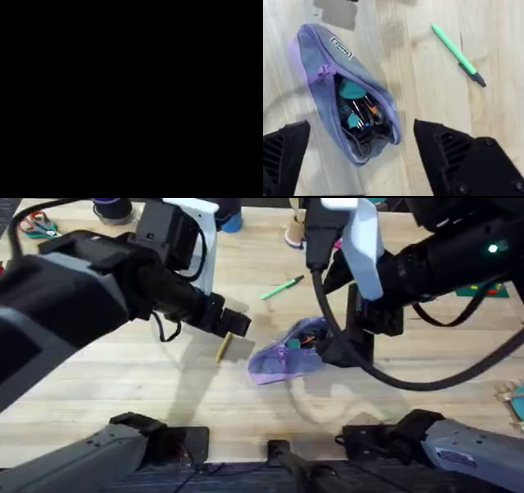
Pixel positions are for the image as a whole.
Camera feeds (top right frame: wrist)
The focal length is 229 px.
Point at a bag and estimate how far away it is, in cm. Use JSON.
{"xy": [345, 88], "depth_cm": 34.2}
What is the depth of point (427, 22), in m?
0.383
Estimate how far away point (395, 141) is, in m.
0.323
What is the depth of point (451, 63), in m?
0.400
